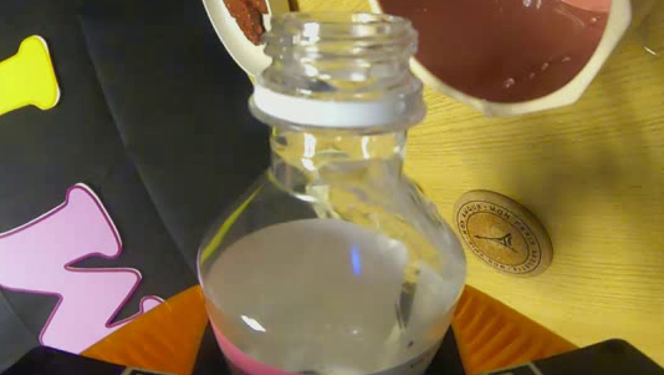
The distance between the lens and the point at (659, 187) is 0.18 m.
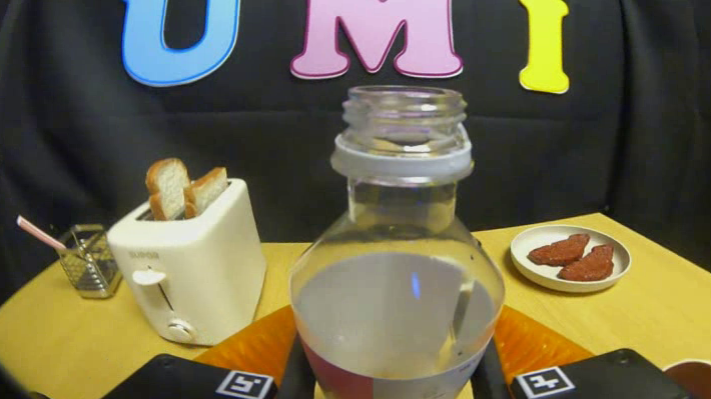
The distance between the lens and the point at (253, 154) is 0.59 m.
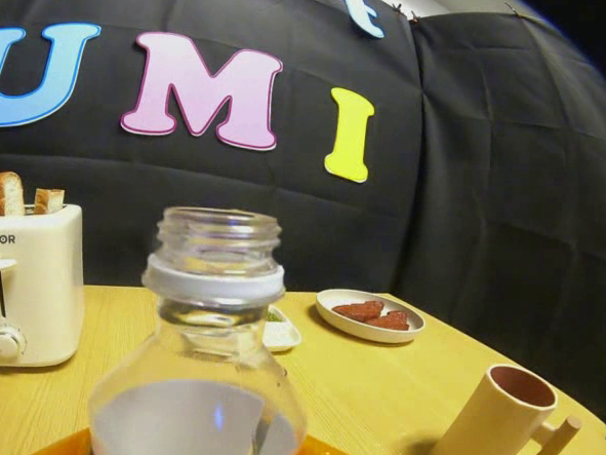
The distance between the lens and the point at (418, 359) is 0.43 m.
